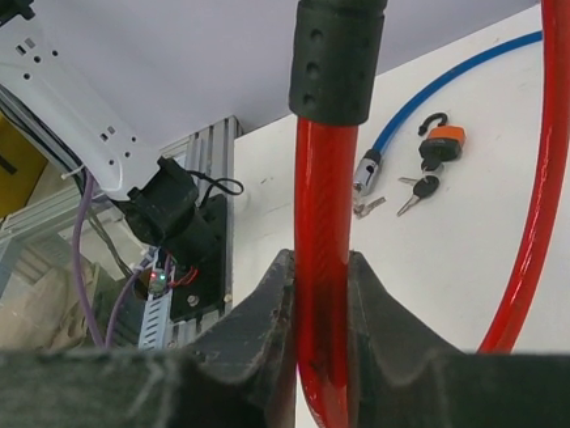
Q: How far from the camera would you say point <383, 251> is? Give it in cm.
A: 53.4 cm
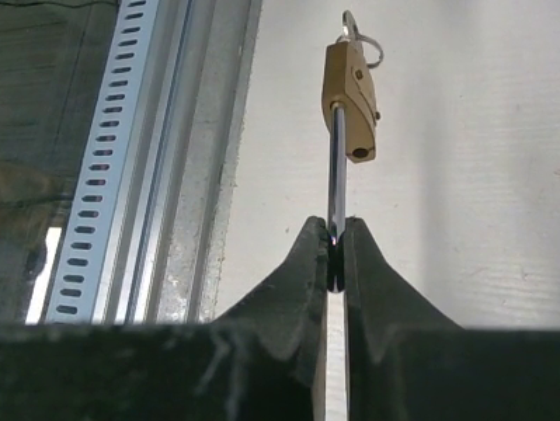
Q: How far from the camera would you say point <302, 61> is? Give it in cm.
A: 34.2 cm
